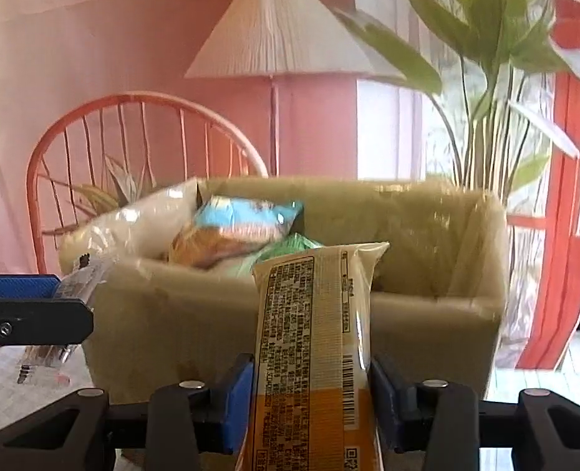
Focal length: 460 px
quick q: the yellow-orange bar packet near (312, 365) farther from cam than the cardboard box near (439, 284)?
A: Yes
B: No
B
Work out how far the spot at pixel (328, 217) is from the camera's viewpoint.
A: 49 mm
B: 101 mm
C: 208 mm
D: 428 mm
D
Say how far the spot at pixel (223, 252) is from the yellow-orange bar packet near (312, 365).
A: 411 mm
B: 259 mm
B
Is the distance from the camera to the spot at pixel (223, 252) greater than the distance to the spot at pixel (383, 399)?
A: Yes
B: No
A
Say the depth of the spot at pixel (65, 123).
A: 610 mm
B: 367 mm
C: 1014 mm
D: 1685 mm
A
